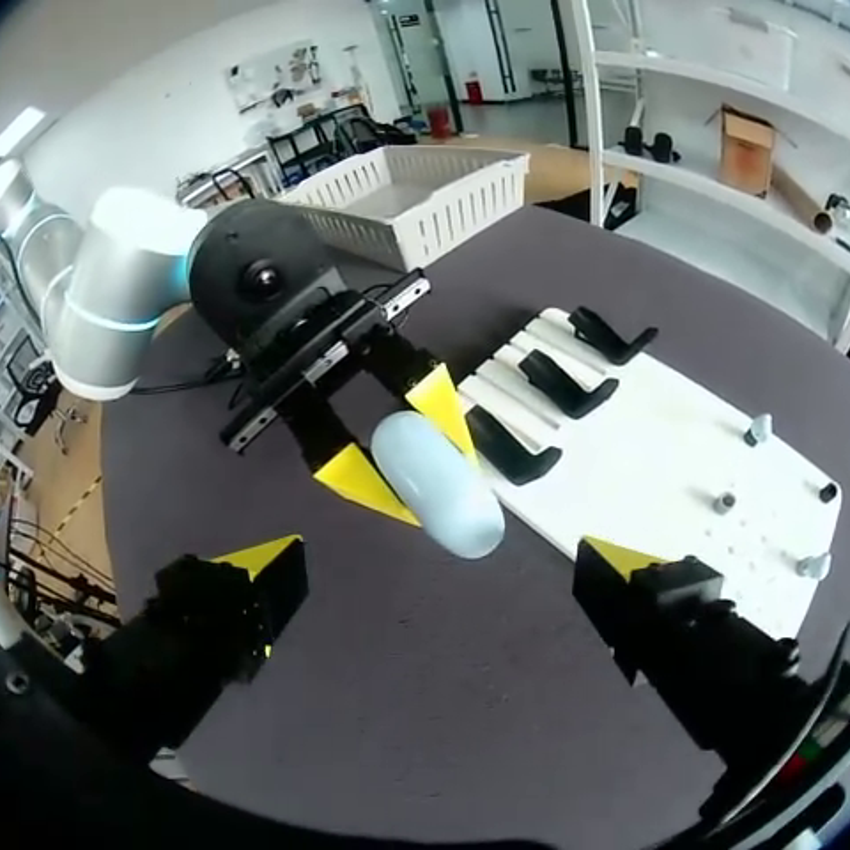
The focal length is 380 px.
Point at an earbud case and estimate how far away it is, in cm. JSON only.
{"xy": [434, 484], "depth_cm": 10.5}
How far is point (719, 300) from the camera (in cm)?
29.2
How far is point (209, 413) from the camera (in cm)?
32.8
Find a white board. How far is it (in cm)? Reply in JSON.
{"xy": [668, 445], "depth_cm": 21.4}
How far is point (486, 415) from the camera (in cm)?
22.6
